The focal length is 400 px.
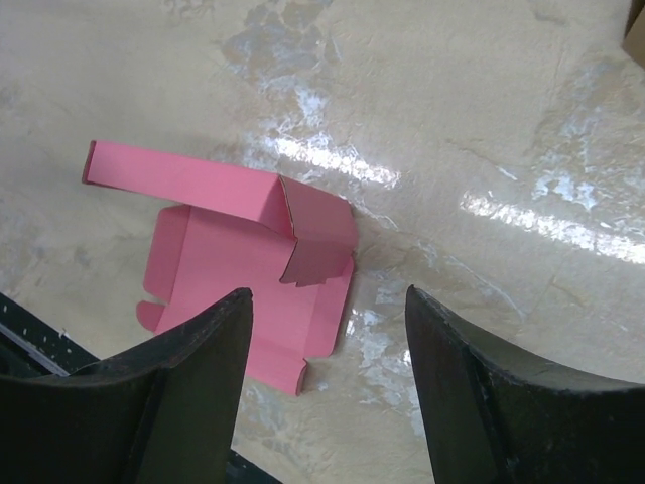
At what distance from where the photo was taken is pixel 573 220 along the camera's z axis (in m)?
0.200

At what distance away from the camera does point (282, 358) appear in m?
0.258

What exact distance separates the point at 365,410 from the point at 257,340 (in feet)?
0.275

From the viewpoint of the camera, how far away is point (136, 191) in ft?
0.654

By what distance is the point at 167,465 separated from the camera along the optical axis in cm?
7.4

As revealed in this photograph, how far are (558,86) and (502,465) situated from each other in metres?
0.206

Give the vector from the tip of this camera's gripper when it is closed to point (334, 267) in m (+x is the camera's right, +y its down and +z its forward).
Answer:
(0.003, -0.007, 0.073)

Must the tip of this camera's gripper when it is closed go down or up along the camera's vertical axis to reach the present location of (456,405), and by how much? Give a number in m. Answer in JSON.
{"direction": "down", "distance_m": 0.017}

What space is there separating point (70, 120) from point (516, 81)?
1.201 feet

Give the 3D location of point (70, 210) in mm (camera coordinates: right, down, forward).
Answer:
(-231, -34, 348)

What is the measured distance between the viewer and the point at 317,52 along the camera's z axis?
262mm

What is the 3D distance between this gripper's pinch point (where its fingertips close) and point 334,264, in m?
0.071

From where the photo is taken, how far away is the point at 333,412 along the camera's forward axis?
0.244 metres

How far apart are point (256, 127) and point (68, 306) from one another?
9.12 inches

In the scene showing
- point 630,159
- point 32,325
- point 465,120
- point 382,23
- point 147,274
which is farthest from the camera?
point 32,325

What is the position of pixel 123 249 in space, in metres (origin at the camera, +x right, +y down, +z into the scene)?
(-0.168, 0.001, 0.320)

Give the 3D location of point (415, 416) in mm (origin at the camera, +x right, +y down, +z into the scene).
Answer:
(49, 96, 225)

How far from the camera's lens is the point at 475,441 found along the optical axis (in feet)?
0.246

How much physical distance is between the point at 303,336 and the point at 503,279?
0.123 meters

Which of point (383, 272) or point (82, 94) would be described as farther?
point (82, 94)

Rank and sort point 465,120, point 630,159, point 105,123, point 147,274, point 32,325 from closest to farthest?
point 630,159 < point 465,120 < point 147,274 < point 105,123 < point 32,325

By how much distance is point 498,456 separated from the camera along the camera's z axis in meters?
0.066

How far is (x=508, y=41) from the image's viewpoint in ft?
0.711

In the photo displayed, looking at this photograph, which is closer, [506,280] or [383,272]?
[506,280]

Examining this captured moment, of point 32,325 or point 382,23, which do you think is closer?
point 382,23

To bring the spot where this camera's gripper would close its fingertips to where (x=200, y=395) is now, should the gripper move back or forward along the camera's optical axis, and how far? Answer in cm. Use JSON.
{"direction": "back", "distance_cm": 6.0}

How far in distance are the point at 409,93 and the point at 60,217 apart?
0.319m
